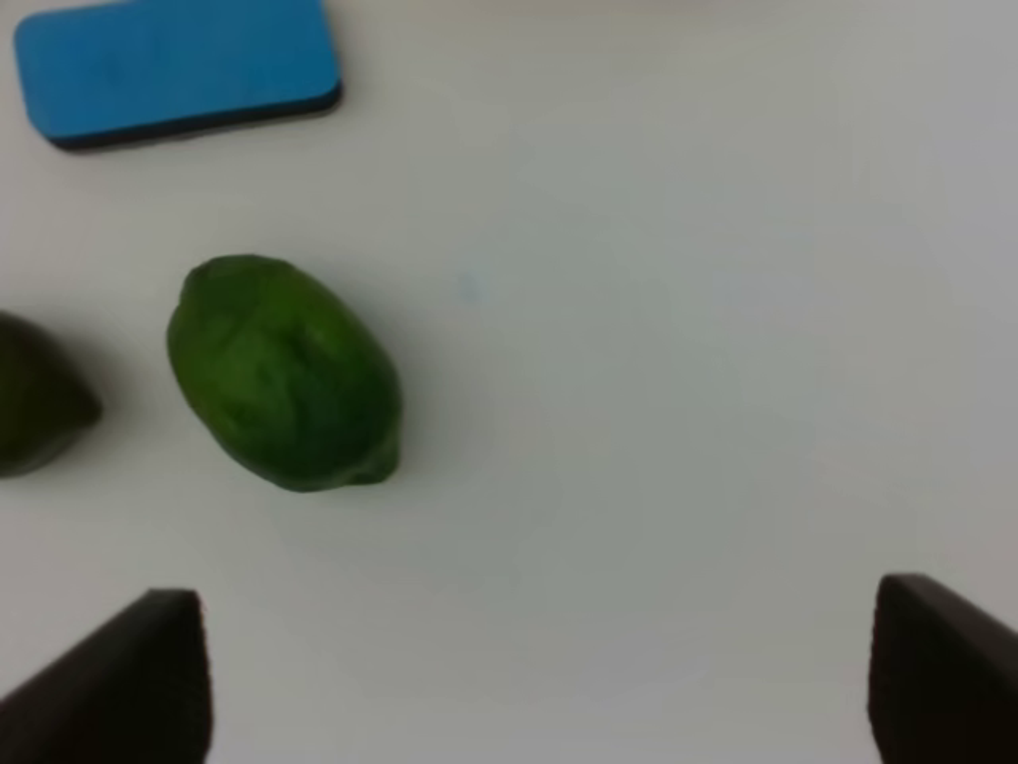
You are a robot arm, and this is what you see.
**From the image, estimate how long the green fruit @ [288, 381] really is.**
~8.8 cm

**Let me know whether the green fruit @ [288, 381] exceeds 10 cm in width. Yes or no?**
no

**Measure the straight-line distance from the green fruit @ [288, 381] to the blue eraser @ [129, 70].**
~13.9 cm

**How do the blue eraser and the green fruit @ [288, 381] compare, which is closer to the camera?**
the green fruit

